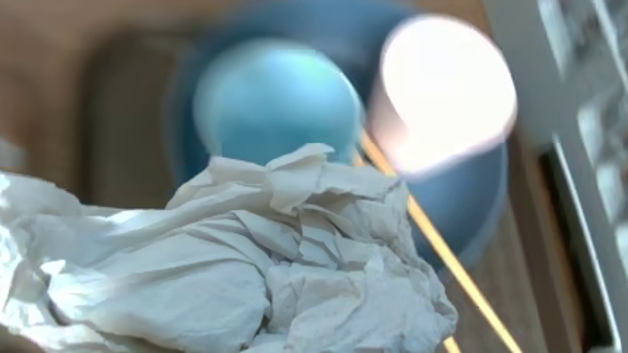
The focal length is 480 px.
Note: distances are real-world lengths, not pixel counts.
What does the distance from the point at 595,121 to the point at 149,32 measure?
30.0 centimetres

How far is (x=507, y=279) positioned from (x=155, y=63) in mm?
277

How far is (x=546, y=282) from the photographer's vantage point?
314mm

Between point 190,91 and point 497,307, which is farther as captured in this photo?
point 497,307

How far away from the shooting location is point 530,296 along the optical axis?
0.314 meters

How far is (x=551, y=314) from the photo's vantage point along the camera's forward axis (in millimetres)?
308

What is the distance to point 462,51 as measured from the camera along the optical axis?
0.264 metres

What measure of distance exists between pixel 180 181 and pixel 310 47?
14.1 cm

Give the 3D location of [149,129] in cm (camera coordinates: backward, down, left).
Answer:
(-30.6, -2.9, 10.0)

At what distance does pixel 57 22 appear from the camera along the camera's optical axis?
320mm

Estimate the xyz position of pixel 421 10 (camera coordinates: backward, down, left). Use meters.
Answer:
(-0.376, -0.135, -0.087)

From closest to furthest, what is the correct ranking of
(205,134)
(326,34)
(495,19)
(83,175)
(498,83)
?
1. (205,134)
2. (498,83)
3. (83,175)
4. (326,34)
5. (495,19)

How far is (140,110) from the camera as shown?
309 mm

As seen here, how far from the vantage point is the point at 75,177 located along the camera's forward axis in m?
0.290

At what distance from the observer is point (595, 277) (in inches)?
11.60

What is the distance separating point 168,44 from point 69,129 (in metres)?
0.082

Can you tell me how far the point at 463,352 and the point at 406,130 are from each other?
153 mm

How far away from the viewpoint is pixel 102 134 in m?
0.300

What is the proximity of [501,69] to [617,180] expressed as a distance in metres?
0.107

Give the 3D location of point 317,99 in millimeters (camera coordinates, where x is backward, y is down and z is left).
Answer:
(-242, -39, -3)

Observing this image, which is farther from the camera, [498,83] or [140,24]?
[140,24]

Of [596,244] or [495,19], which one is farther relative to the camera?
[495,19]

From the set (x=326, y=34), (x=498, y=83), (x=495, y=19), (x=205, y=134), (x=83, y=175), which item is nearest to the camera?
(x=205, y=134)
